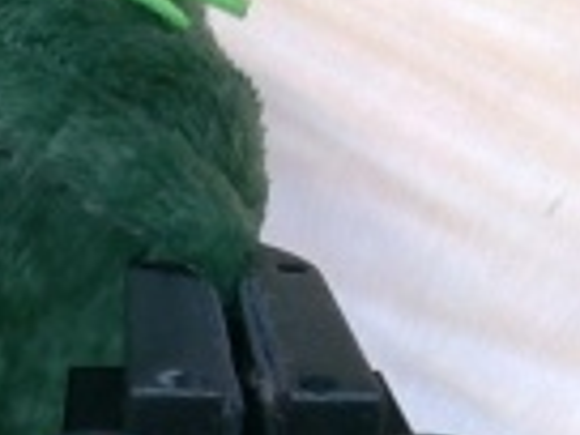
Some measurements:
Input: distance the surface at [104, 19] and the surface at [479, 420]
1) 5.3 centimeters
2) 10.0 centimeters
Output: 2)
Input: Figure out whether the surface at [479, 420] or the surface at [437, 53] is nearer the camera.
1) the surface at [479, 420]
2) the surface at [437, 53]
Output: 1)
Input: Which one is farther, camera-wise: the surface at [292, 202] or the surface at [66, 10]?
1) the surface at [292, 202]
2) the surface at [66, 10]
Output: 1)
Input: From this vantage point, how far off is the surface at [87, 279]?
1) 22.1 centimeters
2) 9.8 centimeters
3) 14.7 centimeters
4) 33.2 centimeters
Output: 2)
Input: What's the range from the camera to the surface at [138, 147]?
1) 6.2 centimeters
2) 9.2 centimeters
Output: 2)
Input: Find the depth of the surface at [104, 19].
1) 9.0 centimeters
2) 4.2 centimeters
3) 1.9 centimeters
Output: 1)
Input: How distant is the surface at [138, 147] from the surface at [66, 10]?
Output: 1.5 centimeters
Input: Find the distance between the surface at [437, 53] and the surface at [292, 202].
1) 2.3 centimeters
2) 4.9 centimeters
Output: 2)
